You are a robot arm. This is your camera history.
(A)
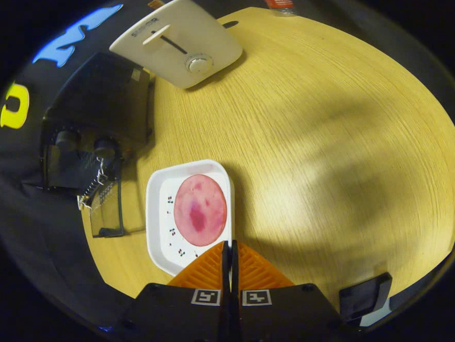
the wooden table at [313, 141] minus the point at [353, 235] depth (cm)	4.4
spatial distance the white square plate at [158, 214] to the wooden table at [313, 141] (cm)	22.2
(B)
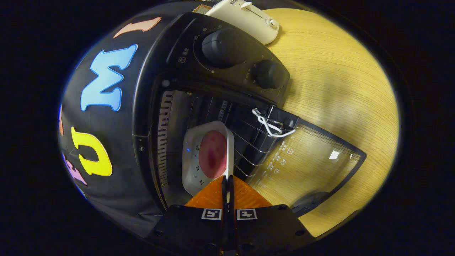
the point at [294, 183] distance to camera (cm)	14.4
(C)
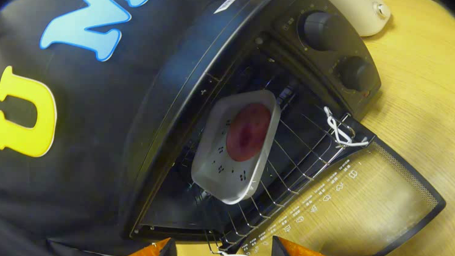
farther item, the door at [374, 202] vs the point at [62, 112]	point at [62, 112]
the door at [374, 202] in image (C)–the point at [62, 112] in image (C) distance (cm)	71.5
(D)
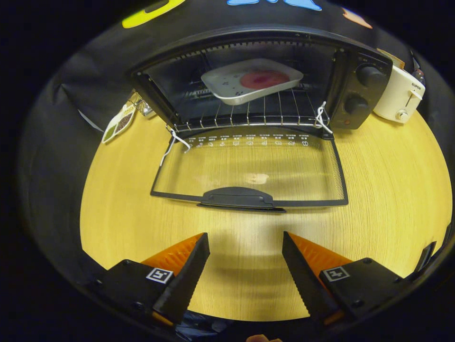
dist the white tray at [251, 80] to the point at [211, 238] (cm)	28.8
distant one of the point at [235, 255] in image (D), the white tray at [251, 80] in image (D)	white tray at [251, 80] in image (D)
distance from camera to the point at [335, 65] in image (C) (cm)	13.9
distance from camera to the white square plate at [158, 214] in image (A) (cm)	21.7
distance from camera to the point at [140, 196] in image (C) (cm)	14.1
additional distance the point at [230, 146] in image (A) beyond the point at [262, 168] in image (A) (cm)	2.5
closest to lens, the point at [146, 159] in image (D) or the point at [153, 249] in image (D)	point at [153, 249] in image (D)
